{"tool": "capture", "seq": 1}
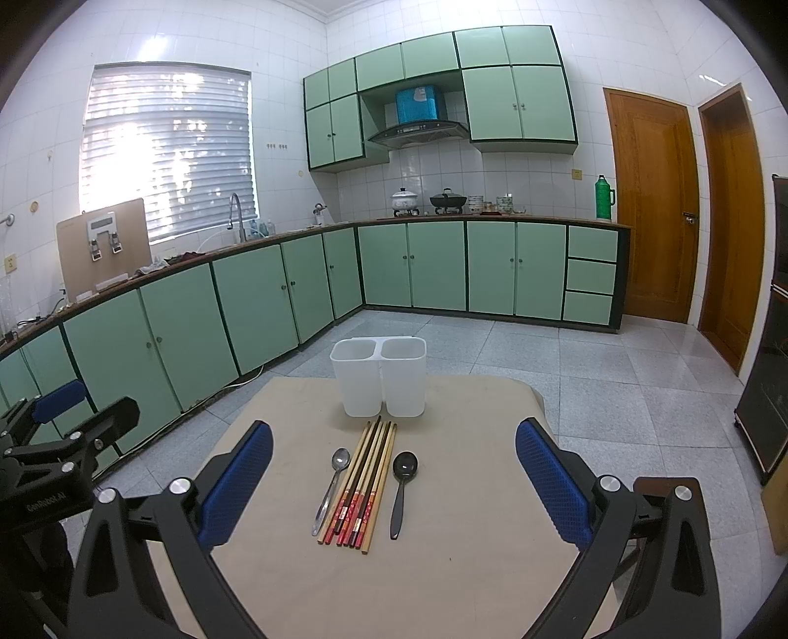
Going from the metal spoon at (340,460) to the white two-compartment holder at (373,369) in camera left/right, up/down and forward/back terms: 0.047 meters to the right, 0.131 meters up and 0.051 meters forward.
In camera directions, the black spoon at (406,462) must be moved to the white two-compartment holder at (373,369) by 0.049 meters to the left, 0.123 meters up and 0.073 meters forward.
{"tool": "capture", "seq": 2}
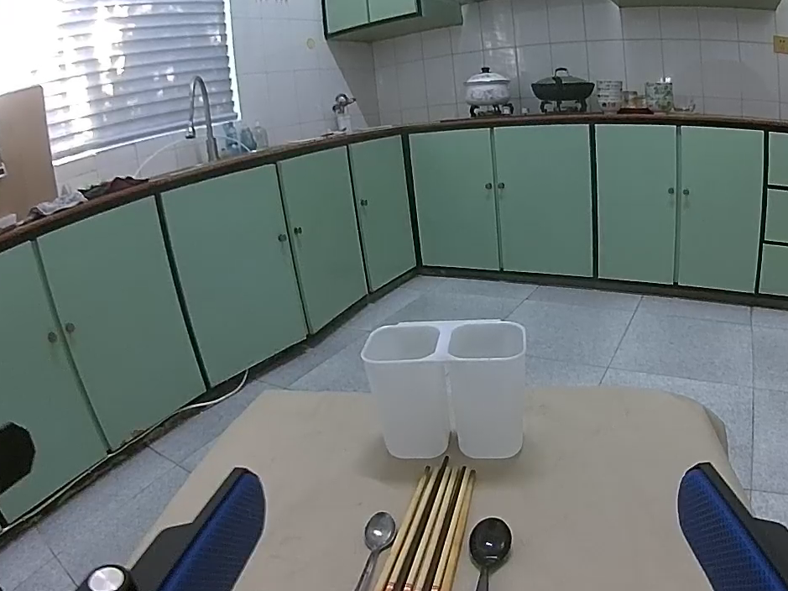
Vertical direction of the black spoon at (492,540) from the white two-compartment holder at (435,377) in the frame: down
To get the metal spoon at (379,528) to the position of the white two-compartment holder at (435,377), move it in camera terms 0.047 meters to the right, 0.129 meters up and 0.045 meters forward.
